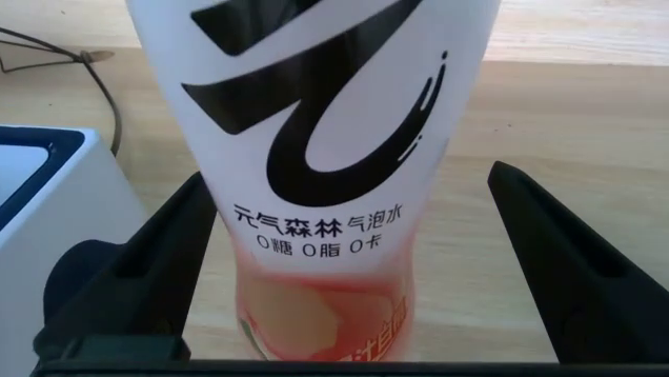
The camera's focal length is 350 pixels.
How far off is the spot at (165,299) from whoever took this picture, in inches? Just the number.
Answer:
3.1
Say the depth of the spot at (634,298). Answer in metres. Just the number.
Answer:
0.069
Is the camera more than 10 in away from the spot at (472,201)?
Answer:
no
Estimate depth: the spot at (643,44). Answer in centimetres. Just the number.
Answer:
35.1
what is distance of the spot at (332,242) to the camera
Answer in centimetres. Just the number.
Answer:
6.7
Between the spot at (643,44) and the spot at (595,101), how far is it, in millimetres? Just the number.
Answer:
115
